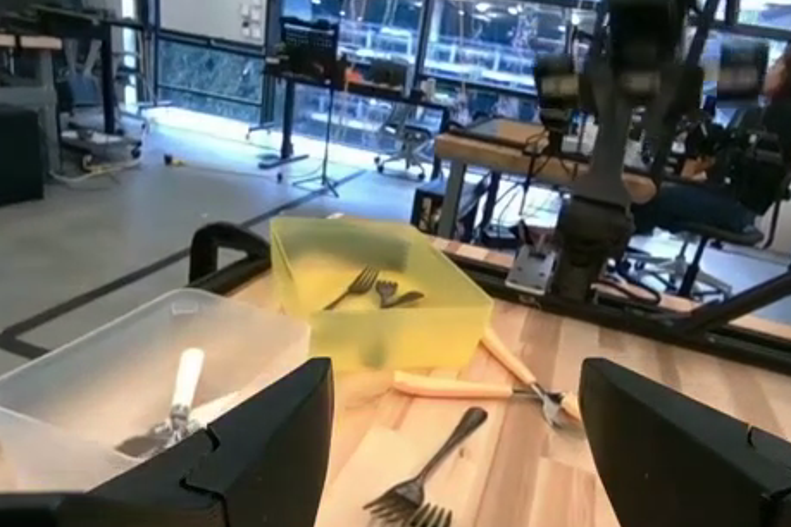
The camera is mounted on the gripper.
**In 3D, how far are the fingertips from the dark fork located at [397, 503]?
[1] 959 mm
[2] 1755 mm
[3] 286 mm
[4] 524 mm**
3

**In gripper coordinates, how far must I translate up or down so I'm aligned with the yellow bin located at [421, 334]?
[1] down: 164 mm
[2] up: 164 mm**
1

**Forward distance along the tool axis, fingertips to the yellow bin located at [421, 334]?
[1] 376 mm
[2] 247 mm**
1

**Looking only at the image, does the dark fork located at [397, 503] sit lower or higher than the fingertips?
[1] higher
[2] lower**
2

